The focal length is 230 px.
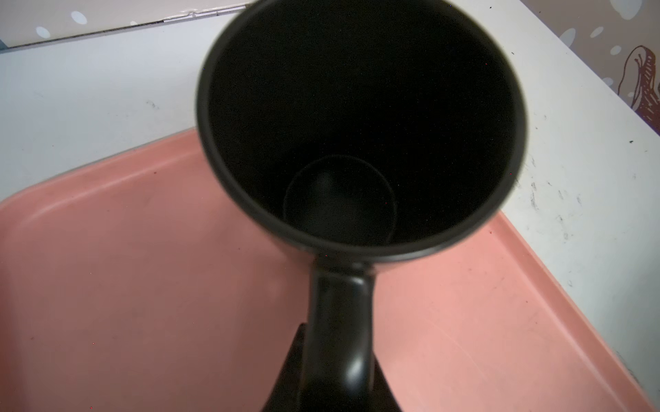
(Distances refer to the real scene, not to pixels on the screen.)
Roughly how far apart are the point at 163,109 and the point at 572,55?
1.378 ft

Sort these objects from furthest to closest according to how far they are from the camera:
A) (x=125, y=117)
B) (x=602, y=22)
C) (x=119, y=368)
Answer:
(x=602, y=22) → (x=125, y=117) → (x=119, y=368)

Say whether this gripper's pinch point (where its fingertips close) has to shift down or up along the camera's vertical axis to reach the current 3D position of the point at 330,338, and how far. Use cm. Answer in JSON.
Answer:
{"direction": "up", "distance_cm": 2.1}

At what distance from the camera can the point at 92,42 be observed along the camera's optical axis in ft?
0.57

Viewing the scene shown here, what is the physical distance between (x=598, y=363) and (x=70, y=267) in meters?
0.30

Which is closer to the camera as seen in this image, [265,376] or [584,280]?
[265,376]

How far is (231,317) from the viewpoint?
12.1cm

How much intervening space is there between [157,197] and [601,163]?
0.35m

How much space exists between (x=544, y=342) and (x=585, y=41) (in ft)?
1.24

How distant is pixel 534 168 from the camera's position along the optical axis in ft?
0.64

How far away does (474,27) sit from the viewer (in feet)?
0.22

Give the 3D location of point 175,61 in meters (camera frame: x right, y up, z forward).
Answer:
(-0.118, 0.100, 0.178)

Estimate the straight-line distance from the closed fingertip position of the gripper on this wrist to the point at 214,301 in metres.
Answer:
0.07

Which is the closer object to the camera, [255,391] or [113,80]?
[255,391]

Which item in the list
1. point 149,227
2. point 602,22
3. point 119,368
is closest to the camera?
point 119,368

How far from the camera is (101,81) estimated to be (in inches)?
6.42

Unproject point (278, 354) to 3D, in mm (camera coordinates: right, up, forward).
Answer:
(-26, -73, 118)

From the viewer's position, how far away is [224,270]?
0.13 meters

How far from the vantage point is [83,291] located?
115 millimetres

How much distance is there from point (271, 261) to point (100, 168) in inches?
4.20

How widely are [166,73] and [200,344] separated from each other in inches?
6.94

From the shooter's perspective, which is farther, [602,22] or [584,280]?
[602,22]

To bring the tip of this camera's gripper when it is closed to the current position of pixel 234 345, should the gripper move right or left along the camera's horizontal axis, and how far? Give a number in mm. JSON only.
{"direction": "left", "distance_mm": 47}

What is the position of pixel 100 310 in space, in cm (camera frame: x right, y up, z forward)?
(-11.2, -5.1, 11.4)

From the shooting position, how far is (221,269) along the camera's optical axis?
12.8 centimetres

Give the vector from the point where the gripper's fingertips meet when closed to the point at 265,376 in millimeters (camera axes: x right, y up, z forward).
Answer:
(-30, -30, 20)

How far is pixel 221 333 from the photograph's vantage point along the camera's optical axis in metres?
0.12
